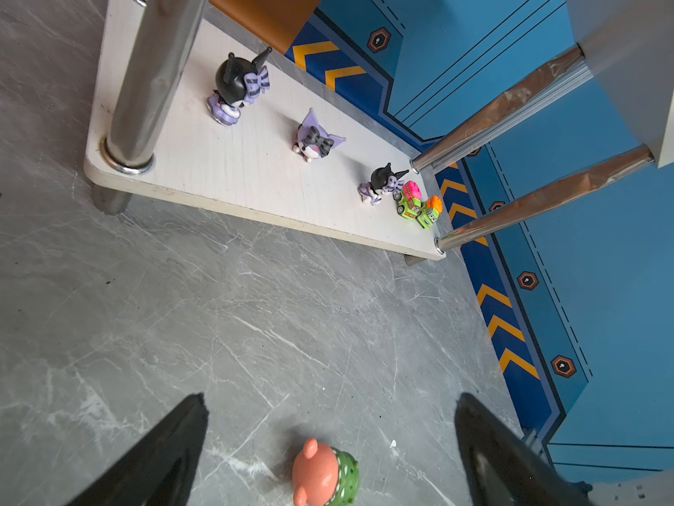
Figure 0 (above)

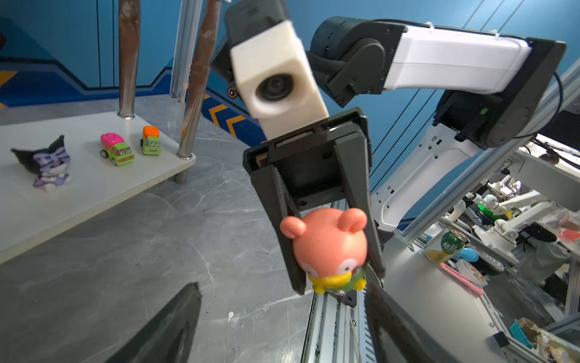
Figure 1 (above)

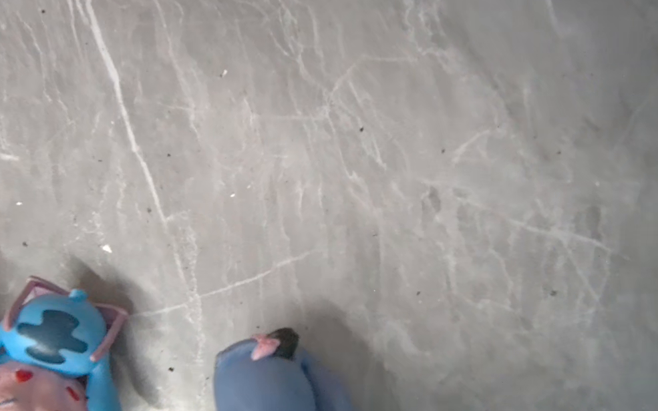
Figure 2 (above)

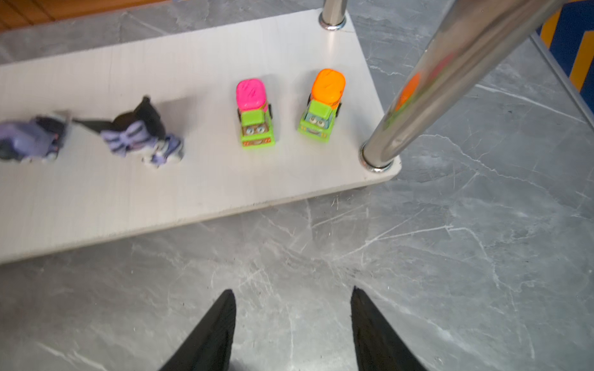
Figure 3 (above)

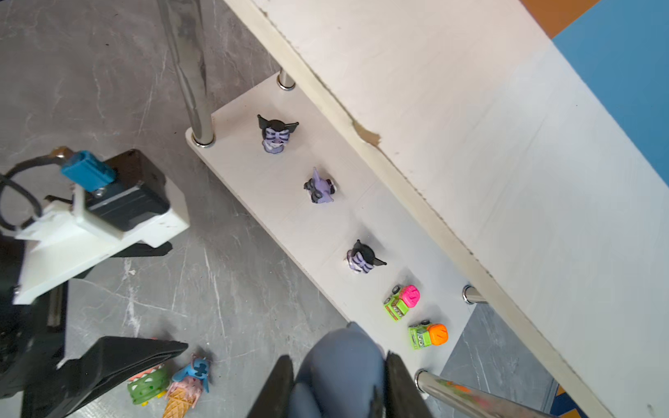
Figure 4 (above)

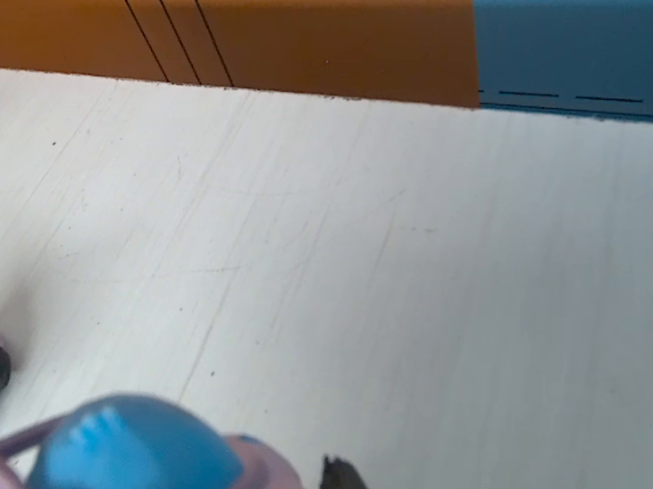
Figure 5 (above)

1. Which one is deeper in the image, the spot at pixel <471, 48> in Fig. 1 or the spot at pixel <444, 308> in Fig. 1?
the spot at pixel <444, 308> in Fig. 1
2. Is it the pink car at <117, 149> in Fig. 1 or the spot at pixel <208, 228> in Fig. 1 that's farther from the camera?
the spot at pixel <208, 228> in Fig. 1
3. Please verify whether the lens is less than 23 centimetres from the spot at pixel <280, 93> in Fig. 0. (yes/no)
no
